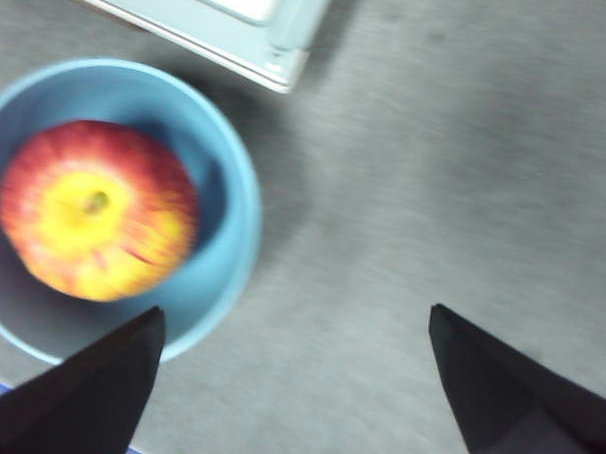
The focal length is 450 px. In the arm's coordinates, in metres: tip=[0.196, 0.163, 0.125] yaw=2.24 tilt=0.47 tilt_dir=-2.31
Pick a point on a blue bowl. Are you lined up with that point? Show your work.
Blue bowl: pixel (50, 323)
Going straight down, the gripper lands at: (312, 289)
Error right in the image ≈ -0.107 m
Error up in the image ≈ -0.013 m
Image right, in the arm's axes = (cos(yaw), sin(yaw)) = (cos(2.24), sin(2.24)) = (-0.620, 0.784)
Image up, in the arm's axes = (-sin(yaw), cos(yaw)) = (-0.784, -0.620)
Move = error right × image right + error up × image up = -0.107 × (-0.620, 0.784) + (-0.013) × (-0.784, -0.620) = (0.077, -0.076) m
New position = tip + move = (0.196, 0.163) + (0.077, -0.076) = (0.273, 0.087) m
Distance to move = √(0.077² + (-0.076)²) = 0.108 m
Lined up (within 0.02 m)? 0.108 ≥ 0.02, so no
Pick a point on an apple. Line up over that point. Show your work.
Apple: pixel (97, 203)
Going straight down, the gripper lands at: (312, 289)
Error right in the image ≈ -0.077 m
Error up in the image ≈ 0.034 m
Image right, in the arm's axes = (cos(yaw), sin(yaw)) = (cos(2.24), sin(2.24)) = (-0.620, 0.784)
Image up, in the arm's axes = (-sin(yaw), cos(yaw)) = (-0.784, -0.620)
Move = error right × image right + error up × image up = -0.077 × (-0.620, 0.784) + 0.034 × (-0.784, -0.620) = (0.021, -0.081) m
New position = tip + move = (0.196, 0.163) + (0.021, -0.081) = (0.217, 0.082) m
Distance to move = √(0.021² + (-0.081)²) = 0.084 m
Lined up before moving (within 0.02 m)? 0.084 ≥ 0.02, so no
